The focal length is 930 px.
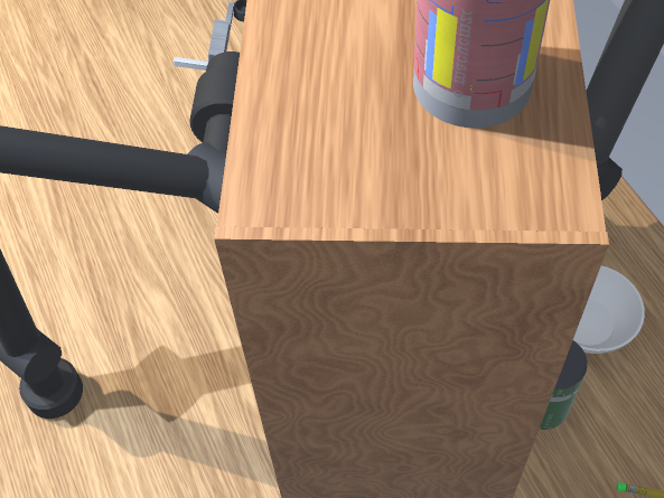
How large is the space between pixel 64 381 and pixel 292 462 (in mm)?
465

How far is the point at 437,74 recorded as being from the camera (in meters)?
0.50

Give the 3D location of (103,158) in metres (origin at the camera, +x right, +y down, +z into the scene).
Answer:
(-0.202, -0.080, 0.827)

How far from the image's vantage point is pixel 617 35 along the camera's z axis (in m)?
0.96

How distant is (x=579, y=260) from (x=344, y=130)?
0.481 ft

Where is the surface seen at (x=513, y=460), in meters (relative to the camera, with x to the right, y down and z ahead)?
(0.142, 0.166, 0.731)

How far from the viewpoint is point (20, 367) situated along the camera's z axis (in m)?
1.02

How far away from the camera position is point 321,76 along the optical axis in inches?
21.50

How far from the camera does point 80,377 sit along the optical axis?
114.8cm

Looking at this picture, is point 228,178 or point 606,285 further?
point 606,285

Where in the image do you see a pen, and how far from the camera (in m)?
[658, 494], 1.041 m

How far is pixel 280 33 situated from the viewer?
56.7cm

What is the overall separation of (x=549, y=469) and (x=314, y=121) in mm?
685

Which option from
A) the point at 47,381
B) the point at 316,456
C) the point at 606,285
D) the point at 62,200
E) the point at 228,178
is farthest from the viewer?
the point at 62,200

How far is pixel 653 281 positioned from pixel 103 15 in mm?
944

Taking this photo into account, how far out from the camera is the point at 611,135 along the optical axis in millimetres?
1047

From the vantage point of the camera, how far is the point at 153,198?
1308 millimetres

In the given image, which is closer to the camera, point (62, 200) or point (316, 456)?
point (316, 456)
